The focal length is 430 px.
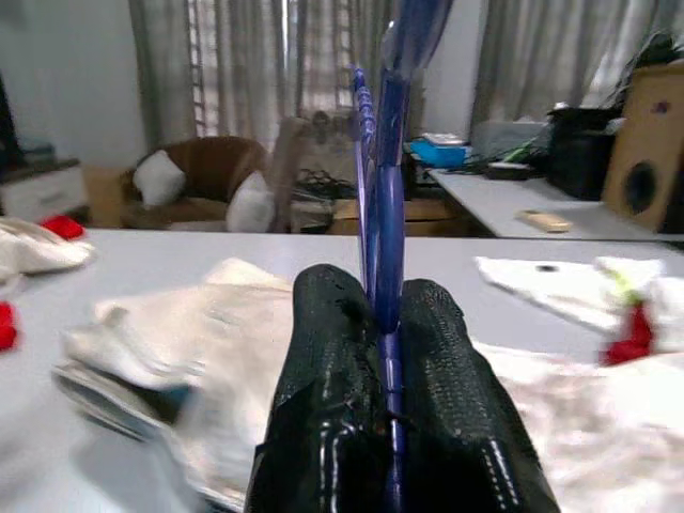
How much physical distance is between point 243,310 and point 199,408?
105 mm

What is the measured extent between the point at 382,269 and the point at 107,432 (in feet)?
1.180

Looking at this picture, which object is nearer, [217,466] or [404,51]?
[404,51]

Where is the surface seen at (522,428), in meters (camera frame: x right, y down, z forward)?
(0.025, 0.025, 0.061)

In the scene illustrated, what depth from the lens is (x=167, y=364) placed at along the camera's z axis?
0.297 meters

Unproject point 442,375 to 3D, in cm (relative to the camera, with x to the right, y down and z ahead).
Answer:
(1.5, 1.9, 6.5)

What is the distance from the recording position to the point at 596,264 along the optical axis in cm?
69.2

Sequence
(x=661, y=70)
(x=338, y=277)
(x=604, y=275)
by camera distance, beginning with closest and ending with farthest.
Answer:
(x=338, y=277)
(x=604, y=275)
(x=661, y=70)

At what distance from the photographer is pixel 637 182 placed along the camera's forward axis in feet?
2.997

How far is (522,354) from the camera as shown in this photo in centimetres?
38.8

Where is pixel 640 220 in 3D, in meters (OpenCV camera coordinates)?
(0.621, -0.064, 0.898)

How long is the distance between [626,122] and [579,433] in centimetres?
88.8

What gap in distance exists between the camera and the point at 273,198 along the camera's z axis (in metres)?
1.340

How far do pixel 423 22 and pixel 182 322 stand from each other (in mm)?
325

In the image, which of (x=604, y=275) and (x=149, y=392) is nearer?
(x=149, y=392)

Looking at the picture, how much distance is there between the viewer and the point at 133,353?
0.309 m

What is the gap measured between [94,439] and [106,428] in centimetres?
1.2

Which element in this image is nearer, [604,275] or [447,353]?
[447,353]

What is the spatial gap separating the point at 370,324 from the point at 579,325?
1.752 feet

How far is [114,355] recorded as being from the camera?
12.16 inches

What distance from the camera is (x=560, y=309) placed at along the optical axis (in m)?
0.549

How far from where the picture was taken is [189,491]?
26.4 cm

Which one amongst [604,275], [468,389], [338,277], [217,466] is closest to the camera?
[468,389]
